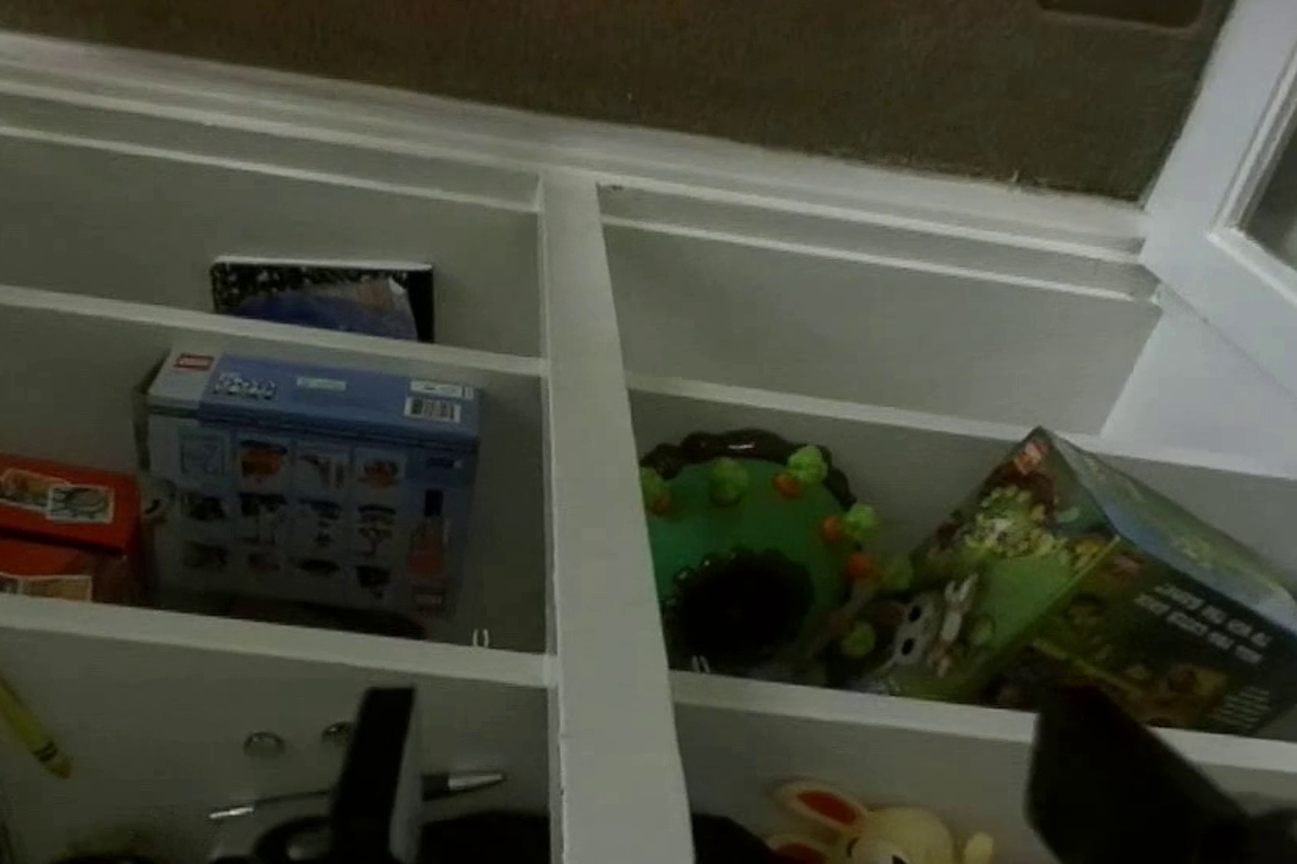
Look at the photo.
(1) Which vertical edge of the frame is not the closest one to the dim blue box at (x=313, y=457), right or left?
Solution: right
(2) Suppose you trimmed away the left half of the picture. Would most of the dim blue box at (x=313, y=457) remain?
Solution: no
